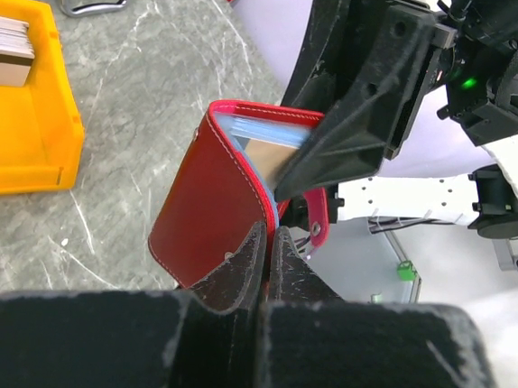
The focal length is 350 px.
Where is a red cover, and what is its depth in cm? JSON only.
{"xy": [203, 210], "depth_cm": 16.5}
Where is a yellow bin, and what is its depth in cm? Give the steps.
Pixel: (36, 107)
Edge pixels: (41, 3), (41, 190)
Size in pixels = 190 - 3 = 187 px
Actual size: about 18.4 cm
Depth = focal length * actual size / size in pixels = 350 * 18.4 / 187 = 34.4 cm
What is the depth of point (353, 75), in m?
0.219
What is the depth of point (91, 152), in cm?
42.3
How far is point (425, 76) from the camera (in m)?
0.199
